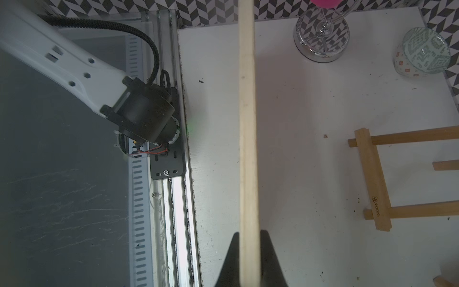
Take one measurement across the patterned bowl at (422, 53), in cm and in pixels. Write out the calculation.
Physical size ≈ 13.6 cm
Edge pixels: (415, 27), (426, 76)
Apparent size = √((426 - 415)² + (76 - 27)²) = 50 px
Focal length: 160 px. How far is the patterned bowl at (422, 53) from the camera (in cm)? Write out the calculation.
Distance = focal length · physical size / apparent size = 160 · 13.6 / 50 = 43.5 cm
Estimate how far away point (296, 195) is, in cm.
36.2
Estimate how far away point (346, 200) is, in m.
0.37
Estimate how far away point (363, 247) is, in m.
0.35
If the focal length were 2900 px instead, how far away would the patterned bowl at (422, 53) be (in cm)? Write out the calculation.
Distance = focal length · physical size / apparent size = 2900 · 13.6 / 50 = 788.8 cm
